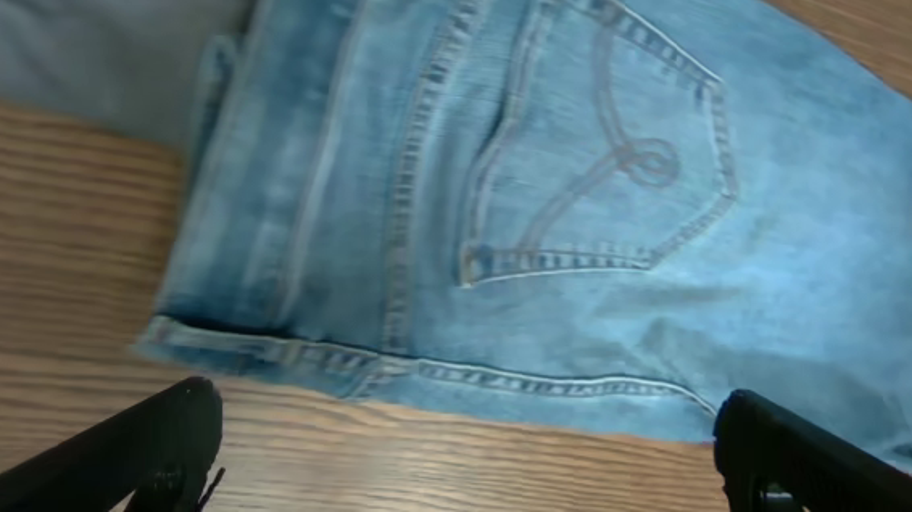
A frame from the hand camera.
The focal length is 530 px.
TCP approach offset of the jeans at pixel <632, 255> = 185 millimeters
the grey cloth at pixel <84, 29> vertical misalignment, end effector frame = 51 millimeters up
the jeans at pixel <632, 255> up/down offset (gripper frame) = 73 millimeters down
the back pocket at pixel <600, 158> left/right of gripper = right
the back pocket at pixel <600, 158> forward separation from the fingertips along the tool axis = 197 millimeters
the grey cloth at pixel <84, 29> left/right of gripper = left
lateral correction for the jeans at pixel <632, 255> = right
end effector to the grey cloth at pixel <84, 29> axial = 144 millimeters
